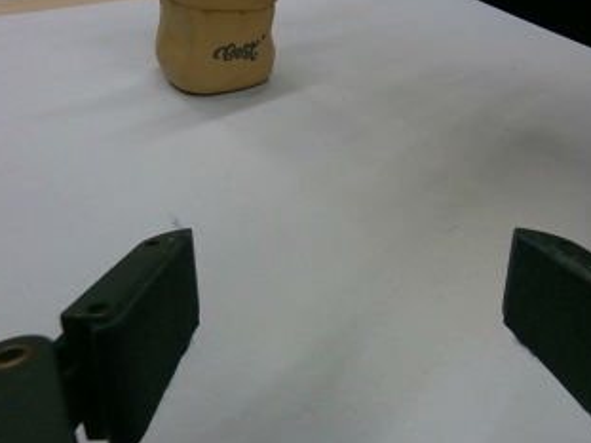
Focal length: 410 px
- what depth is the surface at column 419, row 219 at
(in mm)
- Roughly 234 millimetres.
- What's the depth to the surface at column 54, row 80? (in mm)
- Roughly 291 millimetres.
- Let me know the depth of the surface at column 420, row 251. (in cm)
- Roughly 21.6 centimetres.
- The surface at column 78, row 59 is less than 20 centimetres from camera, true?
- No.
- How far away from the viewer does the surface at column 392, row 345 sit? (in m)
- Roughly 0.177 metres.
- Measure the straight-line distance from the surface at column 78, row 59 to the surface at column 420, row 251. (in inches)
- Roughly 11.1 inches.
